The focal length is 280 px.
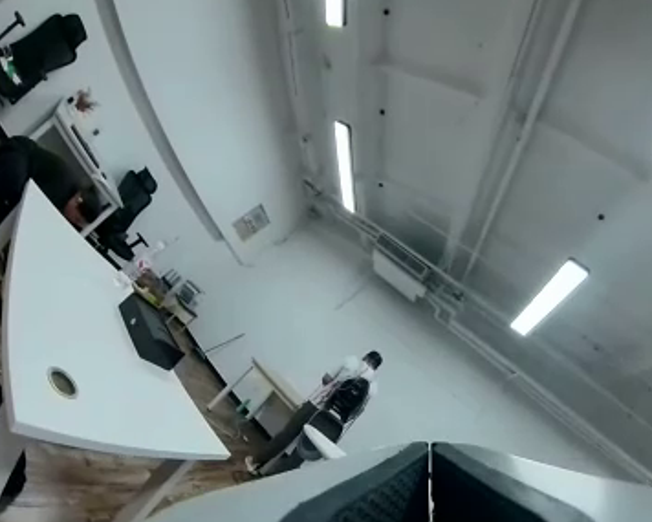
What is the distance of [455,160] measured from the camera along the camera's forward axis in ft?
7.313

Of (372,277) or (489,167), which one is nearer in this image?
(489,167)

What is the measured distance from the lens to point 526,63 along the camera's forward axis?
1.286 meters

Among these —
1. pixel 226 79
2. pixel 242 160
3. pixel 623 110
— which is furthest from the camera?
pixel 242 160

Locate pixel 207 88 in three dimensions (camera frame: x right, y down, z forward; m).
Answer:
(-1.181, -1.599, 2.557)

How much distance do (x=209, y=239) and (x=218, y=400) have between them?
6.489 feet

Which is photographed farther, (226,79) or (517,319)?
(226,79)

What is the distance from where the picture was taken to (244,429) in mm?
2550

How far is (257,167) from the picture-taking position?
3441 mm

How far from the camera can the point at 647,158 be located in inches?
36.23

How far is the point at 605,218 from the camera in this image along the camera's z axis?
4.412 feet

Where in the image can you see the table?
[77, 347]

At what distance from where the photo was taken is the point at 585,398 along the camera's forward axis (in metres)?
1.978

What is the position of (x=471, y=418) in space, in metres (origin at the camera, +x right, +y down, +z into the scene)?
(1.470, 1.696, 2.367)

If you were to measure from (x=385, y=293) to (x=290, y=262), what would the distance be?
1.398 meters

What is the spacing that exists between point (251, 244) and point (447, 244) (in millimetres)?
2622

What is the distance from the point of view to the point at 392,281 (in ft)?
11.039

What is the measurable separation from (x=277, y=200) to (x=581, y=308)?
3864 mm
